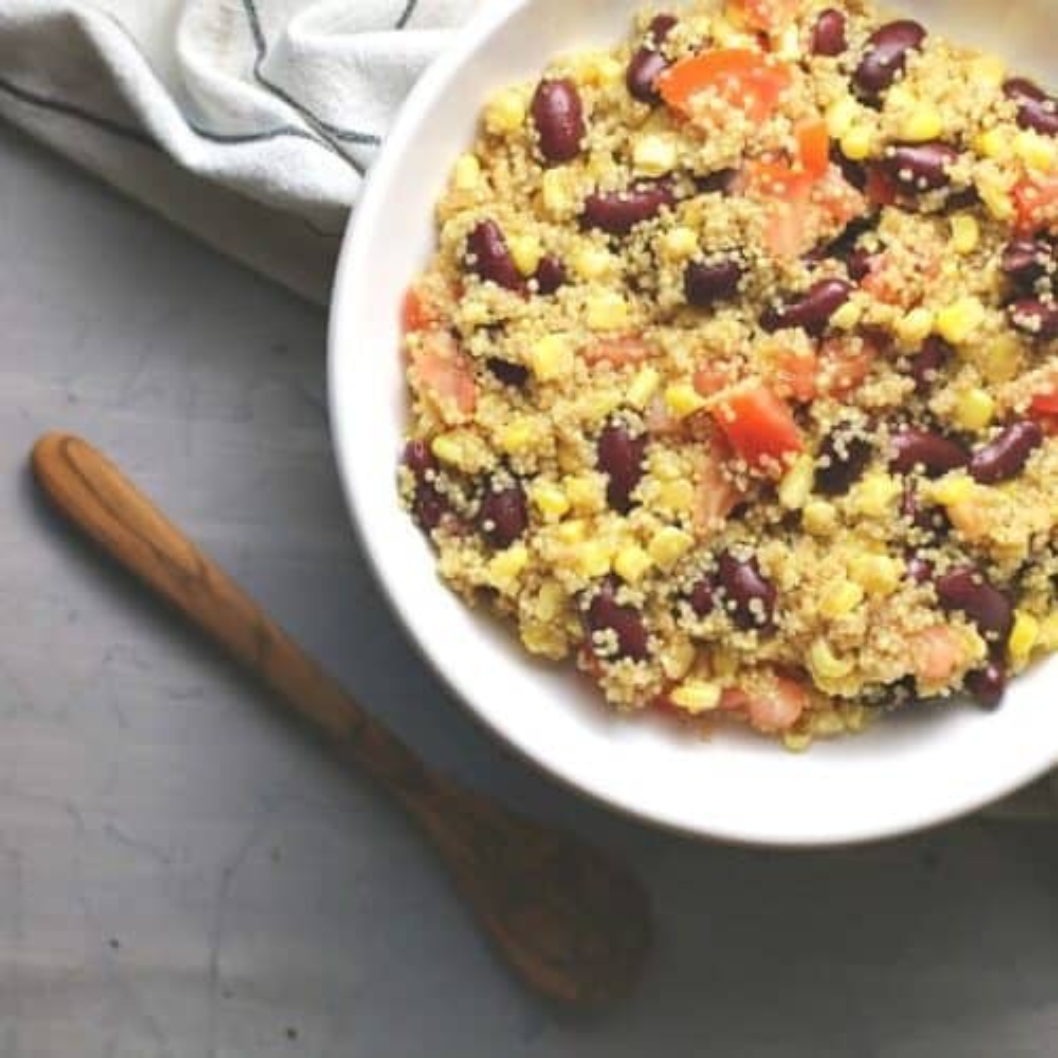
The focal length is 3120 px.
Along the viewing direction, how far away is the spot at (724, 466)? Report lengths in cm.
56.6 centimetres or so.

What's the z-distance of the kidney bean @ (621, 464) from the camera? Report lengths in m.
Its depth is about 0.566 metres.

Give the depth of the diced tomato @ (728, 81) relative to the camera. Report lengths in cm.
The depth is 56.7 centimetres.

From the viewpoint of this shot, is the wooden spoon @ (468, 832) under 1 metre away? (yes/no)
yes

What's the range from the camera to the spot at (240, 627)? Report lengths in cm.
The spot at (240, 627) sits about 64.8 centimetres away.

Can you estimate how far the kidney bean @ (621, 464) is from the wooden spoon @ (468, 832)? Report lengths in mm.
About 118 millimetres apart.

